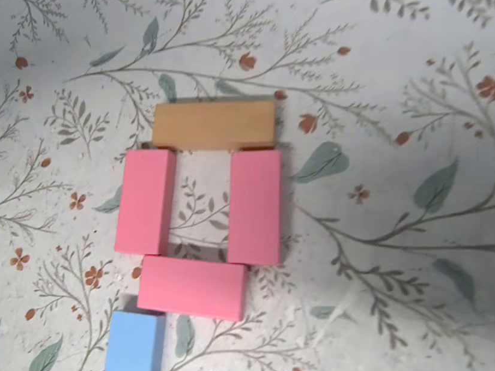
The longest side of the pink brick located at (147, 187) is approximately 6 cm.
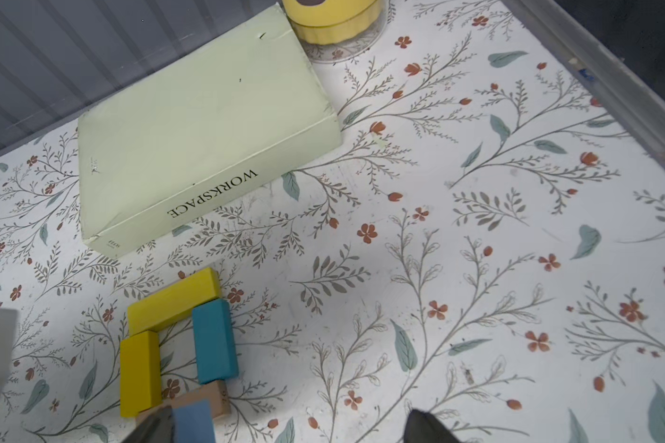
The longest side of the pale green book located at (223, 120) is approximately 27 cm.
